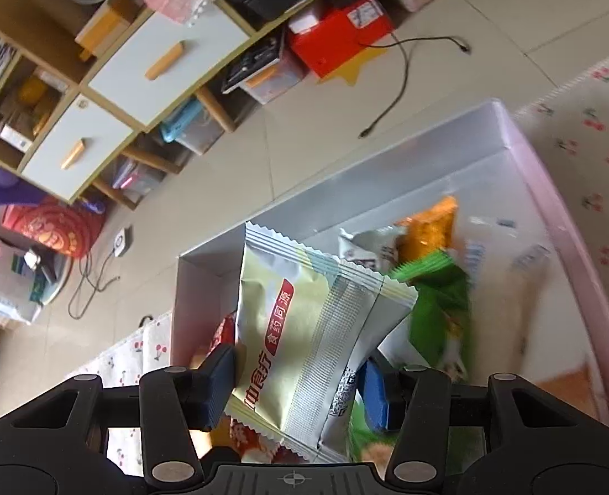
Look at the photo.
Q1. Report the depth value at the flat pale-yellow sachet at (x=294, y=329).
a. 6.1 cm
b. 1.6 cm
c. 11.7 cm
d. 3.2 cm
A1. c

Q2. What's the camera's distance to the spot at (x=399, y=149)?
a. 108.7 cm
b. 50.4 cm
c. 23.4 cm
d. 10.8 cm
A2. c

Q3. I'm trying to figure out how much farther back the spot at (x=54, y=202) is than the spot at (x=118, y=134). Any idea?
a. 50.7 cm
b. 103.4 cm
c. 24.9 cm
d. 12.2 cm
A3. c

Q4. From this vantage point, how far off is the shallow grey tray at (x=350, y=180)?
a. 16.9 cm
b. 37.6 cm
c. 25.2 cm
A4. c

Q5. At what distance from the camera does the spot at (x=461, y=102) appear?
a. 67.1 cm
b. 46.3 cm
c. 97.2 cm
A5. a

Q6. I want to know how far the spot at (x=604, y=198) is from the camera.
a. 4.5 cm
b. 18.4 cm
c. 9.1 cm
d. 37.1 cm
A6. b

